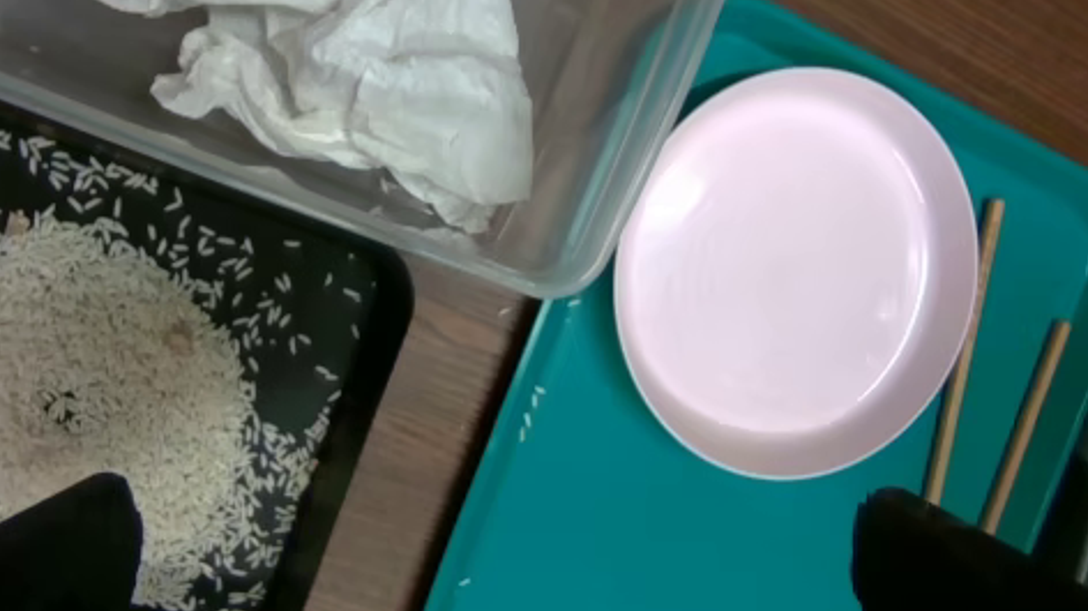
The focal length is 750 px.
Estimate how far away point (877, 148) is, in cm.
35.5
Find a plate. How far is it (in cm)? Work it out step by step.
Location: (798, 257)
Opposite edges: (708, 456), (890, 91)
Size in the image = √((890 - 708)² + (456 - 91)²) = 408 px
Real size ≈ 18.5 cm
Depth = focal length · real size / size in the image = 750 · 18.5 / 408 = 34.0 cm
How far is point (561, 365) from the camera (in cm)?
33.5
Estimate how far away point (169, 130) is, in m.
0.274
